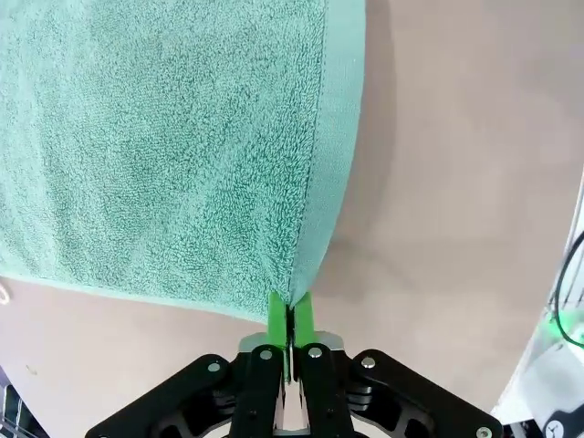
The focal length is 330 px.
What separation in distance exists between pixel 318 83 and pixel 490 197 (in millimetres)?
108

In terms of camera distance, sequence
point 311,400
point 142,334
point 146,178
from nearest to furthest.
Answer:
point 311,400 → point 146,178 → point 142,334

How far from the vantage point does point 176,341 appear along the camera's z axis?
0.721 feet

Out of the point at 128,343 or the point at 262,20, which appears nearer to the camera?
the point at 262,20

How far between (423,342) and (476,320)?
38 millimetres

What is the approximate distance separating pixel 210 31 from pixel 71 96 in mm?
97

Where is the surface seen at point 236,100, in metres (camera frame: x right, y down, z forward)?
(-0.026, -0.060, 0.152)

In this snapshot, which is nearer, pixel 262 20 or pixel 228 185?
pixel 262 20

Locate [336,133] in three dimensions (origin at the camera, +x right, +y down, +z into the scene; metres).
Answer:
(0.021, -0.042, 0.146)

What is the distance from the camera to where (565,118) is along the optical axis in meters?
0.132

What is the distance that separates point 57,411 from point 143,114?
426 mm

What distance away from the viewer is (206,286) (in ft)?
0.626

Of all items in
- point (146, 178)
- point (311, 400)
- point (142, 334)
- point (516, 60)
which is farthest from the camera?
point (142, 334)

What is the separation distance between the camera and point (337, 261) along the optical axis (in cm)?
18.0

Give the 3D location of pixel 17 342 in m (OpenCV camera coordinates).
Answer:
(-0.315, 0.136, 0.271)

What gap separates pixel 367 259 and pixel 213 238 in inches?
3.35

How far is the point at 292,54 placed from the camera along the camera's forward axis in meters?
0.139

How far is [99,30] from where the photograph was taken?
143 millimetres

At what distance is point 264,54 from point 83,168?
12.9 centimetres

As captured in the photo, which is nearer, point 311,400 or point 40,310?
point 311,400

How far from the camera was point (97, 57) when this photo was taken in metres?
0.149

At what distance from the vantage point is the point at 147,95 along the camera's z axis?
0.156 m

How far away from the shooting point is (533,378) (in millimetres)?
335
